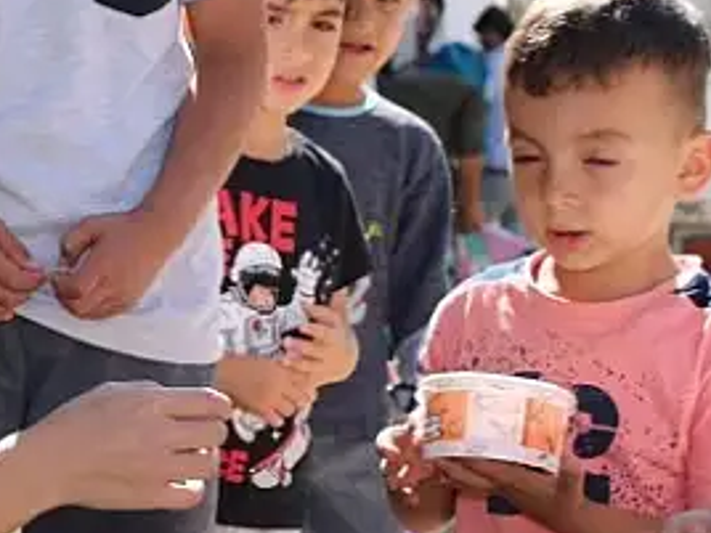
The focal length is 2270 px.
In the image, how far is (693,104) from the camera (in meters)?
3.42

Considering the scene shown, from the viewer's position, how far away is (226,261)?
4236 mm

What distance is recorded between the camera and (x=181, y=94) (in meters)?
3.49

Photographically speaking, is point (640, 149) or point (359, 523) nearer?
point (640, 149)

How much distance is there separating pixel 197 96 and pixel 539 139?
1.75ft

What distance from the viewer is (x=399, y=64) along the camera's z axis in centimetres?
1401

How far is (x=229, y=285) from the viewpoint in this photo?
422 centimetres

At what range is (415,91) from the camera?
11655mm

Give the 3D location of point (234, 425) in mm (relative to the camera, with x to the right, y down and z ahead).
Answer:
(-226, 298, 4253)

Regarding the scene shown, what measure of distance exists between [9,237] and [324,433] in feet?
4.95

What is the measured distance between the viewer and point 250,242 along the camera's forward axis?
13.9 ft

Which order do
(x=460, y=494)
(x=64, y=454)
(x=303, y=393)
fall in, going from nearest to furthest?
(x=64, y=454) → (x=460, y=494) → (x=303, y=393)

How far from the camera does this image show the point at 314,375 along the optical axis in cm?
411

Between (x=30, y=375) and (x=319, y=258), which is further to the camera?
(x=319, y=258)

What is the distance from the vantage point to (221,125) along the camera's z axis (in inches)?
135

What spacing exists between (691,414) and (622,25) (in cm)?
58

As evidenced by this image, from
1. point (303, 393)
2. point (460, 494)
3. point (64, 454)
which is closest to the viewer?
point (64, 454)

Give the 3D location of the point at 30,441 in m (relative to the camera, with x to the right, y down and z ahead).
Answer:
(-0.37, 0.20, 2.56)

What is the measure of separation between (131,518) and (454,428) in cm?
63

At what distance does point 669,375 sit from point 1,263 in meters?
0.95

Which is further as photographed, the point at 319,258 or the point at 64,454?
the point at 319,258

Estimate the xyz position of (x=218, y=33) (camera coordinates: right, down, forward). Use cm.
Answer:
(-21, -36, 351)

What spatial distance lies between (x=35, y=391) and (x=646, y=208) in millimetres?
937
